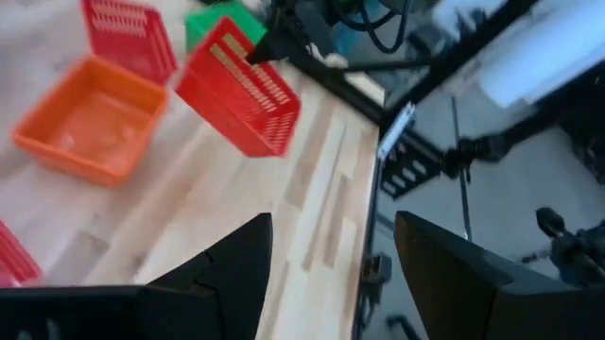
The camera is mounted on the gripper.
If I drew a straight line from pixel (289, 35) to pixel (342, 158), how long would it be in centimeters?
36.4
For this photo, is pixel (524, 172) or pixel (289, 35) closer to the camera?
pixel (289, 35)
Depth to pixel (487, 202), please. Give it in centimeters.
316.6
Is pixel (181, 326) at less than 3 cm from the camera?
no
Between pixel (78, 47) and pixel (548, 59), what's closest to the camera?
pixel (78, 47)
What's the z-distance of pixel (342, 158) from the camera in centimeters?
69.6
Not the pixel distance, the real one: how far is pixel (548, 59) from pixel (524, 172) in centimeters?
157.4
